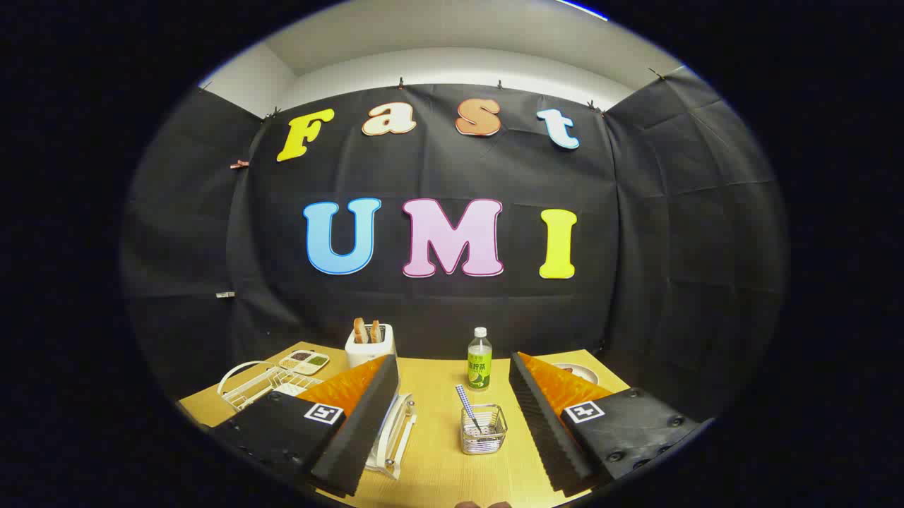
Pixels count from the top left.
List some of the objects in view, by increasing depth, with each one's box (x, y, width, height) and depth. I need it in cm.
white toaster: [345, 323, 53, 45], 46.7 cm
green bottle: [468, 327, 24, 64], 50.9 cm
white divided tray: [278, 350, 52, 25], 53.7 cm
bread slice: [353, 318, 15, 26], 54.1 cm
colorful letter: [277, 109, 58, 53], 70.3 cm
colorful letter: [303, 198, 78, 77], 73.8 cm
colorful letter: [362, 102, 55, 34], 73.9 cm
colorful letter: [456, 99, 45, 37], 76.7 cm
colorful letter: [403, 199, 100, 79], 78.1 cm
colorful letter: [537, 109, 42, 41], 79.7 cm
colorful letter: [540, 209, 37, 70], 81.2 cm

